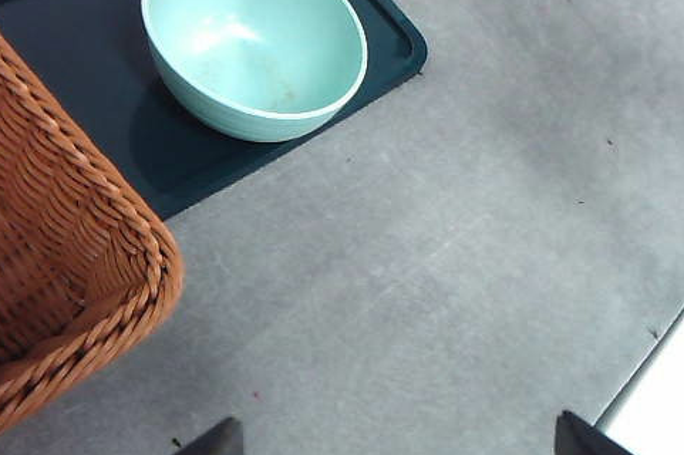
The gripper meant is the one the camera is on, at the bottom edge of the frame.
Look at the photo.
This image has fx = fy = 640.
Prompt: Should the TCP slide left or right to align with the bowl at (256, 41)?
Response: left

Prompt: Is the dark tray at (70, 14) further left than the gripper is? Reply YES or NO.
Response: YES

Prompt: in the cam frame, jaws up or down toward the dark tray
Response: up

